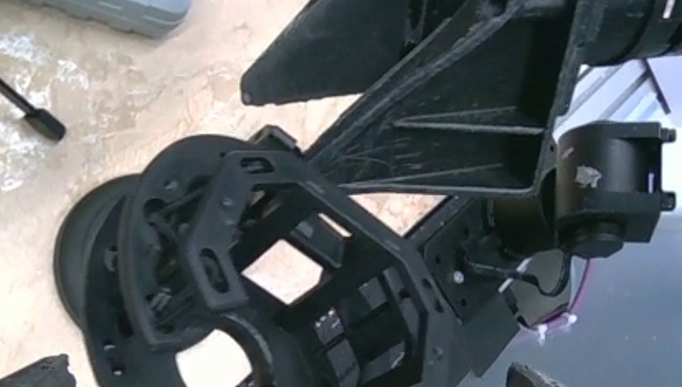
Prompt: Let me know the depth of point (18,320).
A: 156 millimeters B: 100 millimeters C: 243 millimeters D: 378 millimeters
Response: D

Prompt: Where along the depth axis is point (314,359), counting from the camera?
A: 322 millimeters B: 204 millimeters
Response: B

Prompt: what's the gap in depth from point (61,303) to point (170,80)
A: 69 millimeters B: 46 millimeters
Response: A

